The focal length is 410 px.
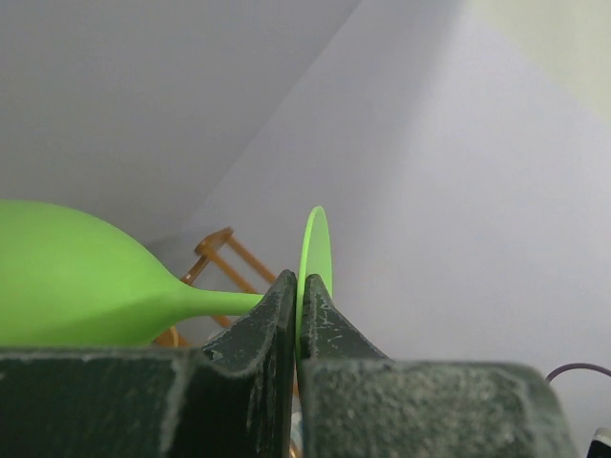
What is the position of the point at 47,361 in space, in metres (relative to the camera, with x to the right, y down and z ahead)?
(-0.021, 0.011, 0.035)

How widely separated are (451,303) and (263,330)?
768 millimetres

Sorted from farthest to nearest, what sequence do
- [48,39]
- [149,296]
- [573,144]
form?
[573,144] > [48,39] > [149,296]

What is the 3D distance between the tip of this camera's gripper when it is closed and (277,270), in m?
0.752

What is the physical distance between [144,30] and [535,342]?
2.618ft

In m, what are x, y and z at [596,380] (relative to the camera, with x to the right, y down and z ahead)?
(0.529, 0.275, 0.722)

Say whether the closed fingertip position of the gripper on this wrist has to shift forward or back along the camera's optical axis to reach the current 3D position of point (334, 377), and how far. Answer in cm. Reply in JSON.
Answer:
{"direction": "back", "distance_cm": 11.6}

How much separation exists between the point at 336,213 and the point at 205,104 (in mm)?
332

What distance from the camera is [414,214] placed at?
0.790 meters

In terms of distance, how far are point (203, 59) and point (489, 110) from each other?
0.497m

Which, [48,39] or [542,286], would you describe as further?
[542,286]

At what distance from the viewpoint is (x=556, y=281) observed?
2.383 ft

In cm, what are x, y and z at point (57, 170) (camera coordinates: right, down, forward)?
(-30.5, -7.3, 51.6)

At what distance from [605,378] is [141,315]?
0.862 meters

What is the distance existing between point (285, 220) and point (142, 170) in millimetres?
316

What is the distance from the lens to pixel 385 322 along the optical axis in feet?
2.741

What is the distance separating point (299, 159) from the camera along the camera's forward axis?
84.7 cm

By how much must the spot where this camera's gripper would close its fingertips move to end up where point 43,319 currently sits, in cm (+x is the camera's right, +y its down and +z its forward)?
(-8.5, 1.1, -1.2)

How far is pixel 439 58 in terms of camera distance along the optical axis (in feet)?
2.432

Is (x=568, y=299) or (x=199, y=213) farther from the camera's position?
(x=199, y=213)

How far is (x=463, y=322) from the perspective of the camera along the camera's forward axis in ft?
2.581

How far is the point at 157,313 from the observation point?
6.00 inches

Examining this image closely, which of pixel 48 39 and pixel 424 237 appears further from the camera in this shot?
pixel 424 237

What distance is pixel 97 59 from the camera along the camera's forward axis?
0.436 meters

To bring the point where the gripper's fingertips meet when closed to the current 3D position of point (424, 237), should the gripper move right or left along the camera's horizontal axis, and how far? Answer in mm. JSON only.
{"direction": "right", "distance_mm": 231}

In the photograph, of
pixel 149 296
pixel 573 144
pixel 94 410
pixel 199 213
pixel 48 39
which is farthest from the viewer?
pixel 199 213

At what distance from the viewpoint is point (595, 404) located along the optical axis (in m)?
0.728
